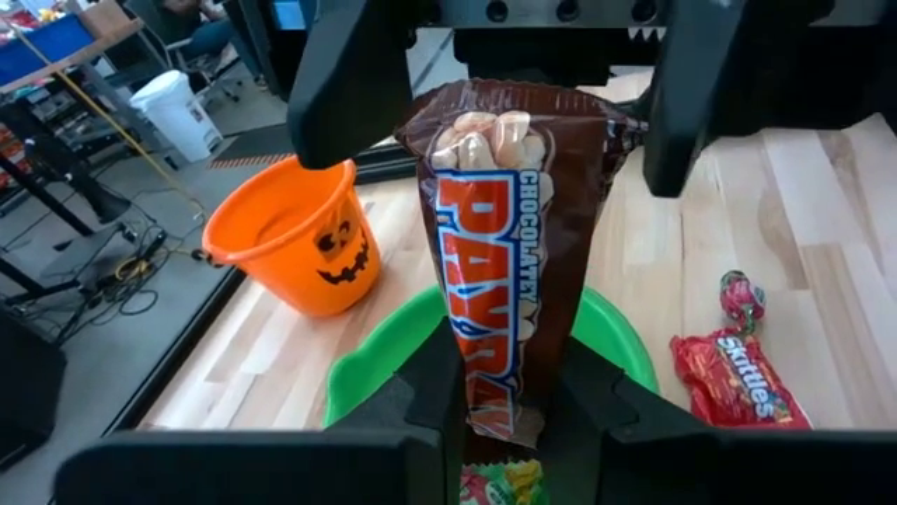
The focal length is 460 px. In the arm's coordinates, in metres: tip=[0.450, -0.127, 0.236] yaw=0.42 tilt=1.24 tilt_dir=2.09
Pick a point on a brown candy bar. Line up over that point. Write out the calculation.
Brown candy bar: pixel (494, 239)
Where the gripper would land: (494, 335)
Error right in the picture ≈ 0.009 m
Error up in the picture ≈ -0.015 m (measured parallel to the ground, though from here the point appears above the landing spot)
Picture right, in the arm's axes = (cos(yaw), sin(yaw)) = (cos(0.42), sin(0.42)) = (0.913, 0.408)
Picture up, in the arm's axes = (-sin(yaw), cos(yaw)) = (-0.408, 0.913)
Move = error right × picture right + error up × picture up = 0.009 × (0.913, 0.408) + (-0.015) × (-0.408, 0.913) = (0.014, -0.010) m
New position = tip + move = (0.450, -0.127) + (0.014, -0.010) = (0.464, -0.137) m
Distance to move = √(0.014² + (-0.010)²) = 0.017 m
Lined up before moving (within 0.02 m)? 0.017 < 0.02, so yes
